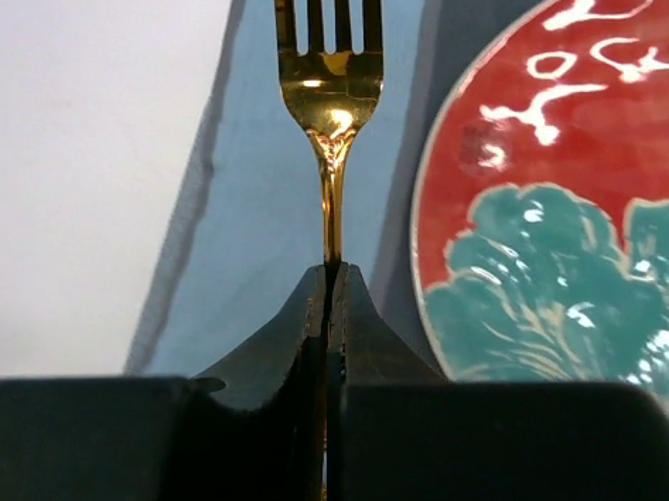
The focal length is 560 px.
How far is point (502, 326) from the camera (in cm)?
21.3
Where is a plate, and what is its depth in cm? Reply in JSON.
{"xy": [608, 208], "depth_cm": 21.4}
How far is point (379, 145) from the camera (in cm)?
25.5
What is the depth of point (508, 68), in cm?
22.7
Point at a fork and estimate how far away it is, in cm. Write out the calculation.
Pixel: (331, 88)
Opposite edges: (279, 68), (382, 62)
Span in pixels = √((382 − 279)² + (68 − 62)²) = 103 px
Real span ≈ 2.5 cm
Distance from the camera = focal length × real span ÷ span in pixels = 560 × 2.5 ÷ 103 = 13.6 cm
